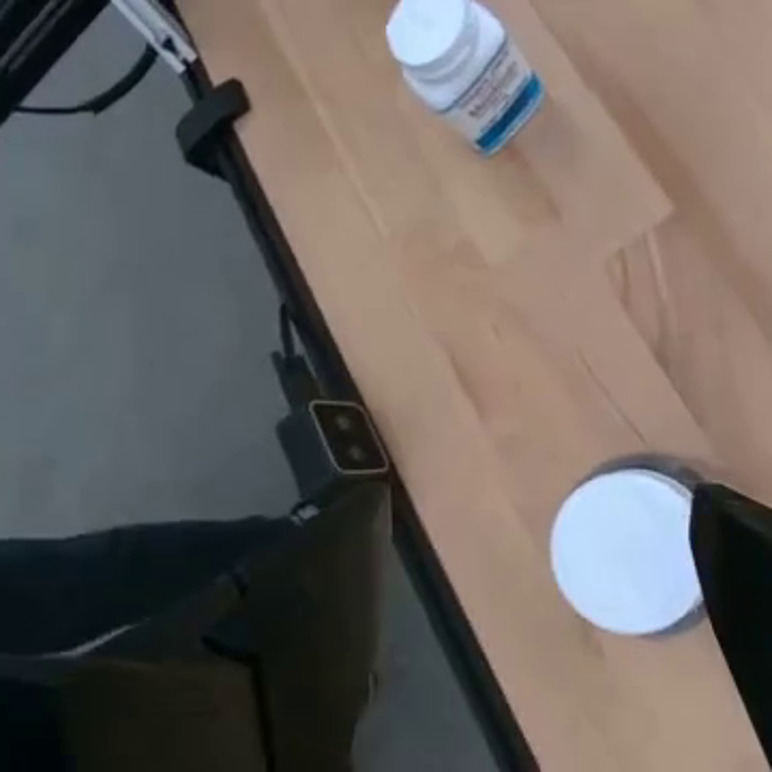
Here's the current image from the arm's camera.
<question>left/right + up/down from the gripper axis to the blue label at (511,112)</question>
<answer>Right 4 millimeters, up 65 millimeters</answer>
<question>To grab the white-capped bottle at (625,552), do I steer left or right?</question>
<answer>right</answer>
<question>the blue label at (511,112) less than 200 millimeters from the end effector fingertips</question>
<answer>No</answer>
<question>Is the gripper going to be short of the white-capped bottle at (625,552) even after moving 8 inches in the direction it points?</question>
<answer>No</answer>
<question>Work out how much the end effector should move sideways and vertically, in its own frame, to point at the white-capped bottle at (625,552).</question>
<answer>Right 33 millimeters, down 65 millimeters</answer>
